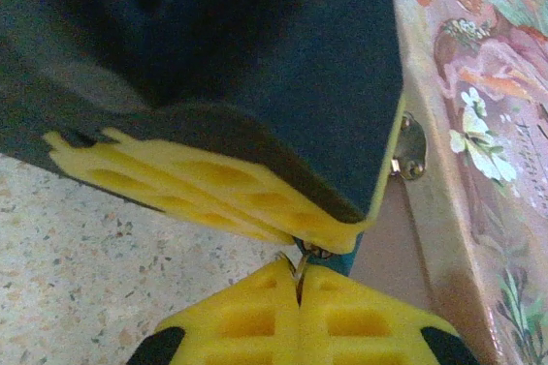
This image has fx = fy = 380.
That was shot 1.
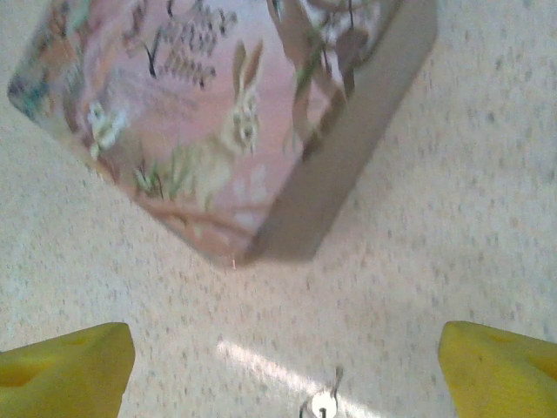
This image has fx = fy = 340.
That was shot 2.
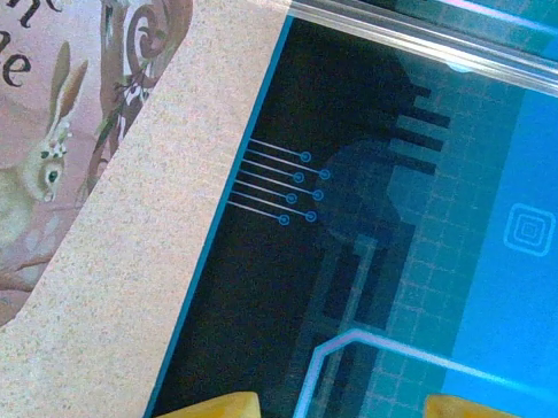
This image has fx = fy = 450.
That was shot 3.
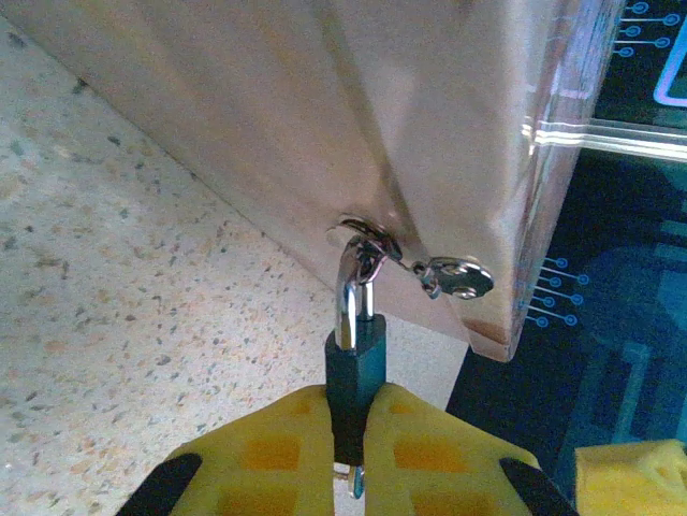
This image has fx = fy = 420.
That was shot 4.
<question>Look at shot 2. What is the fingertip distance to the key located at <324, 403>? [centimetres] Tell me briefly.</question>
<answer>I estimate 13.6 cm.</answer>
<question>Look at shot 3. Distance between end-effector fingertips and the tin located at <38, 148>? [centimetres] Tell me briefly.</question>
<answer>13.7 cm from the fingertips.</answer>
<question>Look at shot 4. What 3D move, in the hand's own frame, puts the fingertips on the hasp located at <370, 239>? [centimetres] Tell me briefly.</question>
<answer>Looks like 0.4 cm right, 4.0 cm up and 0.5 cm forward.</answer>
